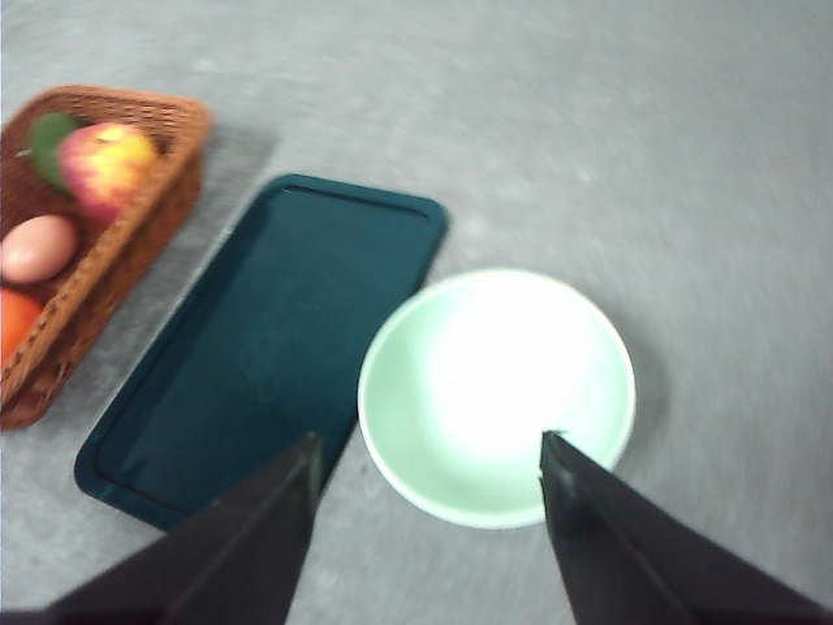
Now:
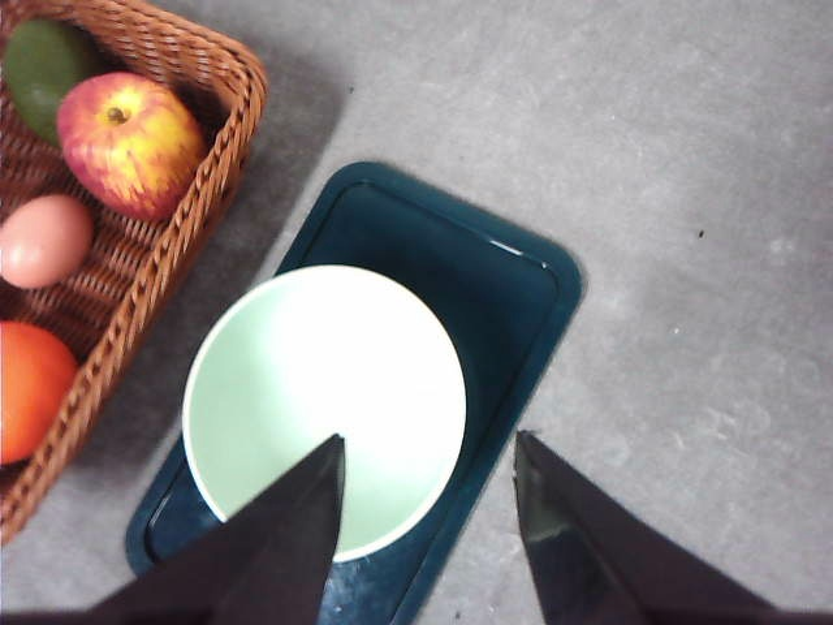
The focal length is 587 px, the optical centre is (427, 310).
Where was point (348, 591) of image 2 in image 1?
hidden
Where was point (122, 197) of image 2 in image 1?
[98, 193]
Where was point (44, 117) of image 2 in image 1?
[52, 164]
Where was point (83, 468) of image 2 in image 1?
[47, 421]
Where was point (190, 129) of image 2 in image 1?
[153, 151]
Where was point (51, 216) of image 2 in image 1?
[44, 228]
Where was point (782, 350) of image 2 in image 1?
[601, 236]
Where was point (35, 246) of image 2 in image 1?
[30, 249]
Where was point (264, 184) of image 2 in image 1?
[213, 204]
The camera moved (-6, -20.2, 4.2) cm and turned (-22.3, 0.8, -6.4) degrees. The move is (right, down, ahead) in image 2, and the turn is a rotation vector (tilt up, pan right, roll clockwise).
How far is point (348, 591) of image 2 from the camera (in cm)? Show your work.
In image 1: hidden, so can't triangulate
Depth ≈ 31.0 cm
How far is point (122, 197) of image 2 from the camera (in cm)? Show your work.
In image 1: (98, 193)
Lens distortion: small
Corrected for the turn = (98, 193) rotated by (22.3, -0.8, 6.4) degrees = (54, -130)
Disparity in y = -130 - 197 = -327 px
Pixels from centre = -130 - 310 = -440 px
Depth = (focal length × move down - pixels from centre × move ahead) / disparity = (587 × (-20.2) - (-440) × 4.2) / (-327) = (-11857.4 - (-1848)) / (-327) = -10009.4 / (-327) = 30.6 cm
